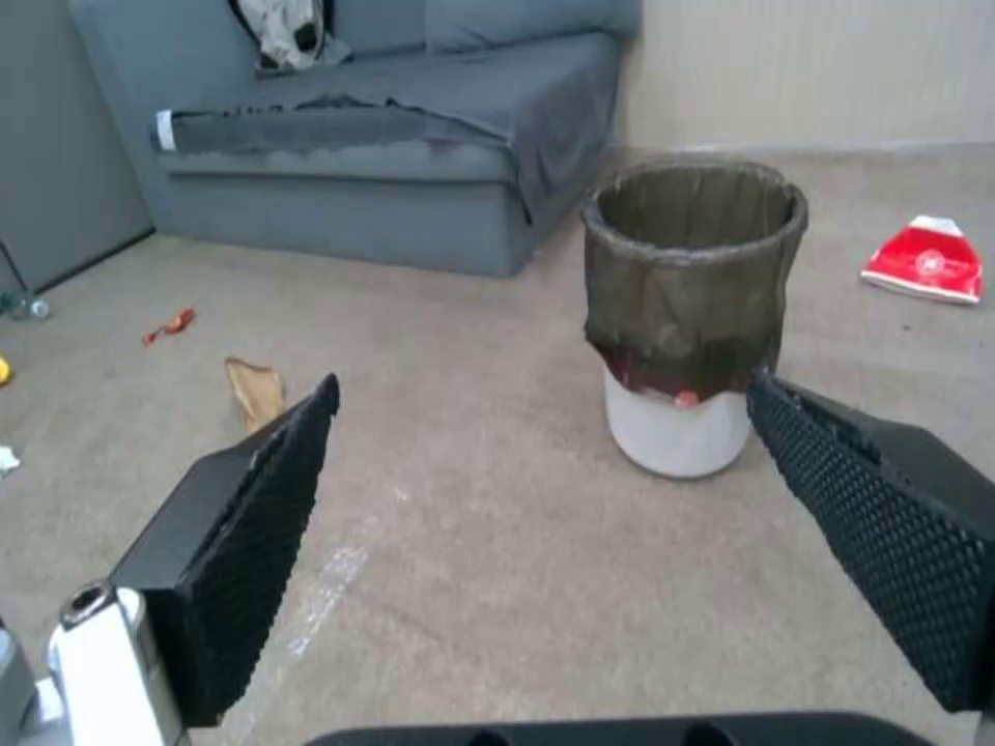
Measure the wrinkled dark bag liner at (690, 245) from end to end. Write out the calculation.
True span ≈ 28.1 cm
Edges: (669, 394), (703, 159)
Apparent span = √((703 - 669)² + (394 - 159)²) = 237 px
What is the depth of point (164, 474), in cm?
82.6
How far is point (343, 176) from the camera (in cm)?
127.8
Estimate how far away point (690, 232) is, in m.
0.705
